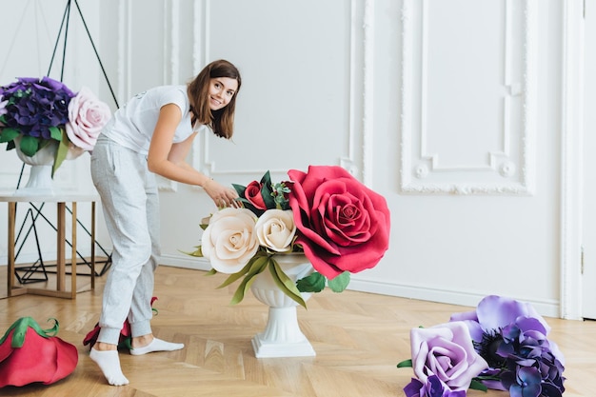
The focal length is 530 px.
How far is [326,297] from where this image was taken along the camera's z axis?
2795 mm

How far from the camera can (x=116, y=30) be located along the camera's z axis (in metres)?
4.21

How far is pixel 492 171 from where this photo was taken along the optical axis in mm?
2611

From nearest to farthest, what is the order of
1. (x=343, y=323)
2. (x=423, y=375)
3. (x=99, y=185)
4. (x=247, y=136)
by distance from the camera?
1. (x=423, y=375)
2. (x=99, y=185)
3. (x=343, y=323)
4. (x=247, y=136)

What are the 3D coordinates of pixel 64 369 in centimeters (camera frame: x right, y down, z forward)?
(-66, 48, 148)

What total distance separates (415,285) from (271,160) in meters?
1.21

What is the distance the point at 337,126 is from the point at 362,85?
0.28 meters

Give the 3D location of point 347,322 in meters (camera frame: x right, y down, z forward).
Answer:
(0.21, 0.53, 2.26)

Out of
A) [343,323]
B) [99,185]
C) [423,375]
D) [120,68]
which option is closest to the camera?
[423,375]

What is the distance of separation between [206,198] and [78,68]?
159 centimetres

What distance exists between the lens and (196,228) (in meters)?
3.75

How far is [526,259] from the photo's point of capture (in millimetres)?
2541

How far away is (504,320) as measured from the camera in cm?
133

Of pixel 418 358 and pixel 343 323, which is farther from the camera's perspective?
pixel 343 323

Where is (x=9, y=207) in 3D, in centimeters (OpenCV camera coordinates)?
(-147, 4, 269)

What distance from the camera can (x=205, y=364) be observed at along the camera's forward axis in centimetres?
167

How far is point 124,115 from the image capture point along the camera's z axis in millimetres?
1746

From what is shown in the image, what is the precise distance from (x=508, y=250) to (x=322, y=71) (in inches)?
58.3

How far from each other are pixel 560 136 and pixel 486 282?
784 mm

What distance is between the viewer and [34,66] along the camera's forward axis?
387cm

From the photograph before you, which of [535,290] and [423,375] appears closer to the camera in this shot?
[423,375]

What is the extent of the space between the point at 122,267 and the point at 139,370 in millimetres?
320
